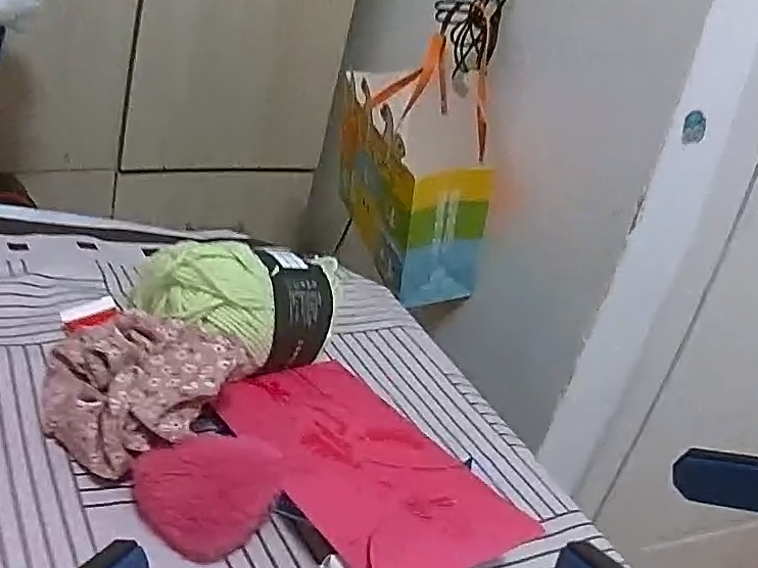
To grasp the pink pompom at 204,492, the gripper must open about 0.06 meters.
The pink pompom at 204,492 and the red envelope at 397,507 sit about 0.09 meters from each other.
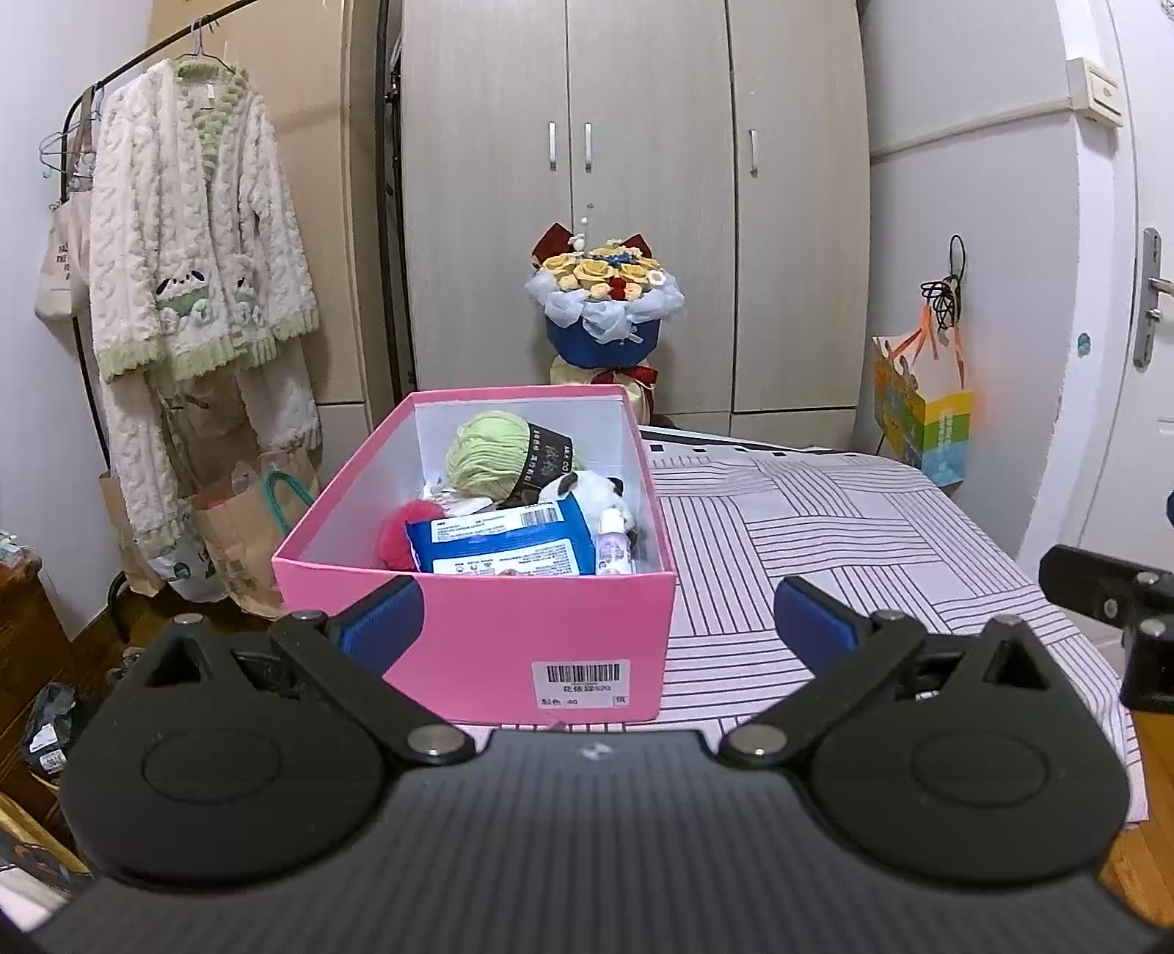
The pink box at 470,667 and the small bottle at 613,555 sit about 0.12 meters from each other.
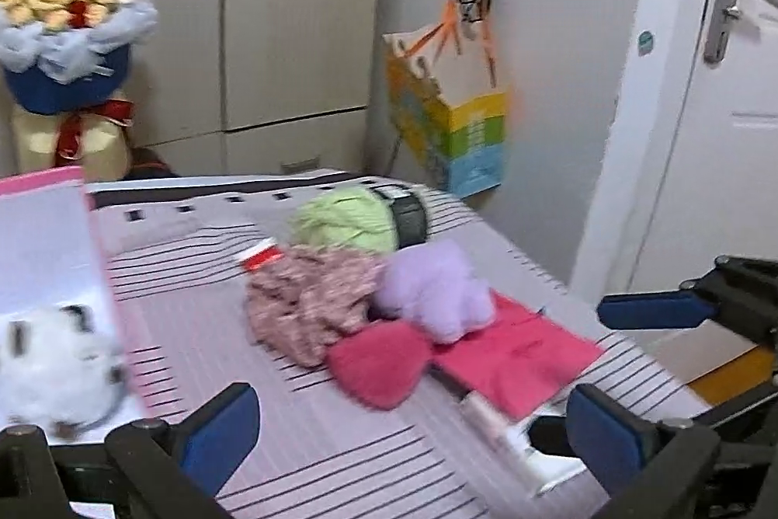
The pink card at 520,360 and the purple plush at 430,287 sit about 0.08 meters from each other.
